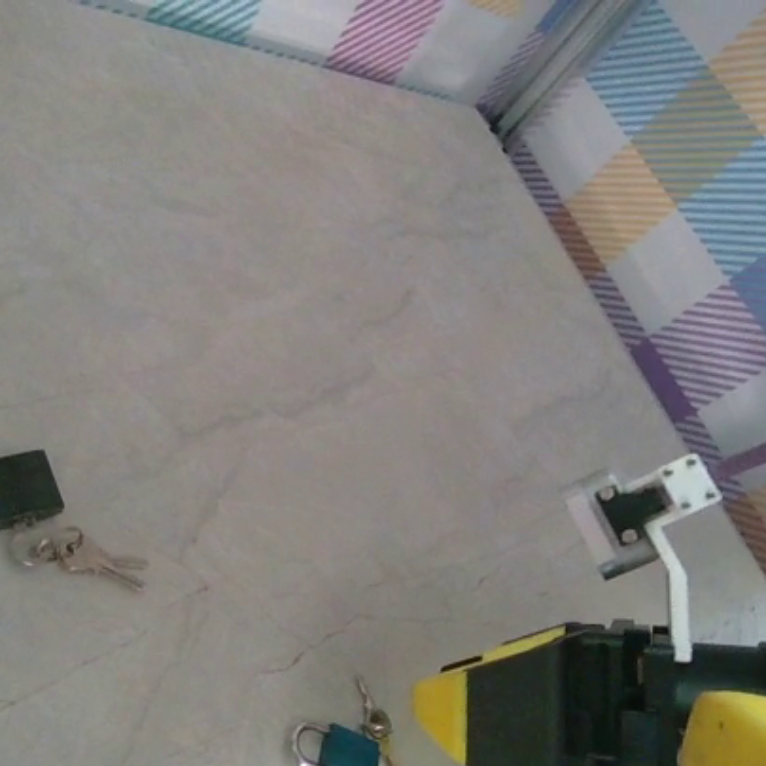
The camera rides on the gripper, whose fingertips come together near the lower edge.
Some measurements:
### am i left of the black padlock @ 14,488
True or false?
False

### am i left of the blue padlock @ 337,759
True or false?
True

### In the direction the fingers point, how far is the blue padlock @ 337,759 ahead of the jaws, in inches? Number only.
6.4

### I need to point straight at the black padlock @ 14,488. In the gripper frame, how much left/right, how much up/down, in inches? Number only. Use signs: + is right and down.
(-4.7, 2.9)

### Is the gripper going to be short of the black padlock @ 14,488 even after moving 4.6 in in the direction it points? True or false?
True

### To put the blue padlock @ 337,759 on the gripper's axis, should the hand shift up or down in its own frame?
down

